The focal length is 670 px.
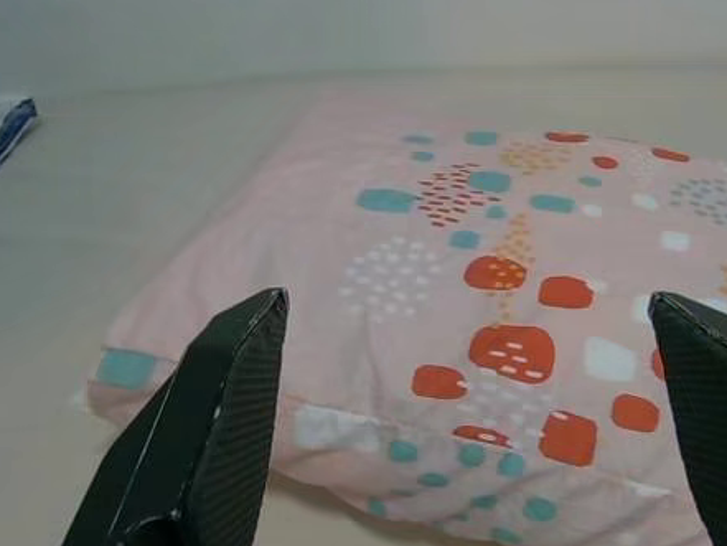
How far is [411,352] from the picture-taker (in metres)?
0.376

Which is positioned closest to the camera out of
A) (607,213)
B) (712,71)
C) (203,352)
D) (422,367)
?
(203,352)

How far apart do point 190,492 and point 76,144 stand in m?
0.954

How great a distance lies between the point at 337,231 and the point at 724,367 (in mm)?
360

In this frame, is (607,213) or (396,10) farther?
(396,10)

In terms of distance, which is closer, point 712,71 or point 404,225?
point 404,225

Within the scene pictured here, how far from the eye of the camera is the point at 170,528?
6.9cm

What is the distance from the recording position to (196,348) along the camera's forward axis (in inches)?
3.52

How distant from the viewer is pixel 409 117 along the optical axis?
1.797ft

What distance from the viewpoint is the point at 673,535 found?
322 mm

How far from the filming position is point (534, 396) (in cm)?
35.2

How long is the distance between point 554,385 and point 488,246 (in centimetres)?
10.2

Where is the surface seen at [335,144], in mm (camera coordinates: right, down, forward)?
(-21, -98, 511)

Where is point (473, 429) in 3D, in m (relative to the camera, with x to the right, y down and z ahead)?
(0.057, 0.081, 0.352)

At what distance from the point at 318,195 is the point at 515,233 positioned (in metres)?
0.136

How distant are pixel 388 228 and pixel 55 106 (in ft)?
2.573

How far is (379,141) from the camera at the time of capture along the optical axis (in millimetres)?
513

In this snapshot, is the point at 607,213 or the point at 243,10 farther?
the point at 243,10

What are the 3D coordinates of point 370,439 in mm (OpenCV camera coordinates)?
(4, 88, 365)

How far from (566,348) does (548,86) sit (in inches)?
24.35

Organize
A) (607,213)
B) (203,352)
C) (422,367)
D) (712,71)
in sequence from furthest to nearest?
(712,71)
(607,213)
(422,367)
(203,352)

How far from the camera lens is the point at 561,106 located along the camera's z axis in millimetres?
842

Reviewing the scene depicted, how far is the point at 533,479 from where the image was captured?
339 millimetres
